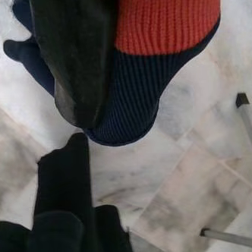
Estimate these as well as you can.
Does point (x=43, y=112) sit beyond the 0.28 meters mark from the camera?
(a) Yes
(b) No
a
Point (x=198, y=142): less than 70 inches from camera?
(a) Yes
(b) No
a
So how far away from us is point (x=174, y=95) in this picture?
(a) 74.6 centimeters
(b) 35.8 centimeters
a
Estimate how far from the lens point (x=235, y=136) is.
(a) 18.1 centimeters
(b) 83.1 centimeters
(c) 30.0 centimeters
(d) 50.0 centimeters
b
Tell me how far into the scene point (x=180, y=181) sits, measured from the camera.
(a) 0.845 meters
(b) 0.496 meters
a
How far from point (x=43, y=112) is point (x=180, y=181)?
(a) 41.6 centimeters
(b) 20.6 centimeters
a
